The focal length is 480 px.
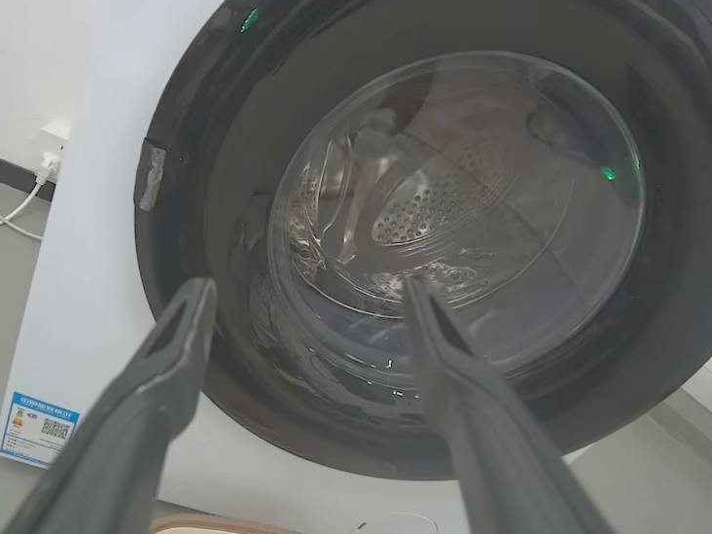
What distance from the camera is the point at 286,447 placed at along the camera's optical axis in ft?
1.549

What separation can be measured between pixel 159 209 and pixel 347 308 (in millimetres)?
201

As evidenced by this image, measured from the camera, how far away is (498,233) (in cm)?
45.6

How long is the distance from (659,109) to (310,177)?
251 millimetres

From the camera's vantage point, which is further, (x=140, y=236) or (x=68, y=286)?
(x=68, y=286)

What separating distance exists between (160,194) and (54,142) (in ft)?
2.604

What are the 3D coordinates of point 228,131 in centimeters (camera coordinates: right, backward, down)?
(-8.7, -31.6, -9.2)

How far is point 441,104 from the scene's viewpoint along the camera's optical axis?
1.206 feet

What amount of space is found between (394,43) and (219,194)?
15.7 centimetres

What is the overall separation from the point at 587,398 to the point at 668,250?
15.4 cm

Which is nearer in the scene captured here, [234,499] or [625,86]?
[625,86]

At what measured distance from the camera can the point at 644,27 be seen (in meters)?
0.304

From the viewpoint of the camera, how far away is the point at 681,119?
33.8 cm

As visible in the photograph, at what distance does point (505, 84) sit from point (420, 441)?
0.332 meters

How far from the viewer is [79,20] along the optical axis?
2.614ft

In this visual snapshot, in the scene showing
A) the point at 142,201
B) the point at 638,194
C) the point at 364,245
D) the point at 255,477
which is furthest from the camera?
the point at 255,477

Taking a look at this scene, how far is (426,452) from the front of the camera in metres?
0.484

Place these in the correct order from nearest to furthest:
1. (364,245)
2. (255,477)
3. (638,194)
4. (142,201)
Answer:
(142,201), (638,194), (364,245), (255,477)

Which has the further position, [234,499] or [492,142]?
[234,499]

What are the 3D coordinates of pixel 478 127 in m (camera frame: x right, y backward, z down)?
(0.096, -0.388, -0.111)

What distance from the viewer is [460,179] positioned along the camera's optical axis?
423mm

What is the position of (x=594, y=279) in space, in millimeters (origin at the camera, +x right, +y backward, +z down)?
(209, -436, 11)

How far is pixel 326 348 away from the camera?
1.471 feet
